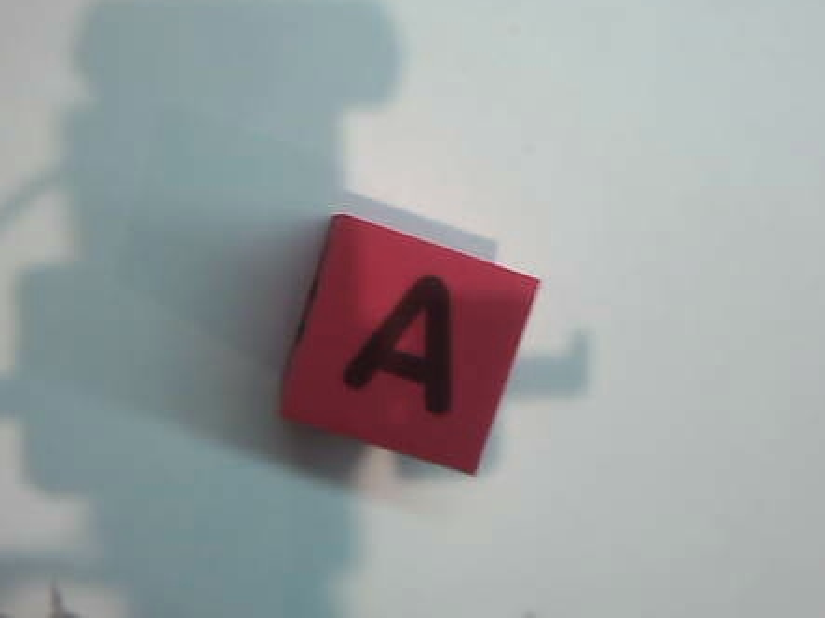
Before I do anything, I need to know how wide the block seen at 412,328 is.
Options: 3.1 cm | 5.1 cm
5.1 cm
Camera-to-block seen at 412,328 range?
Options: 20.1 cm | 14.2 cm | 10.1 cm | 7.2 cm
20.1 cm
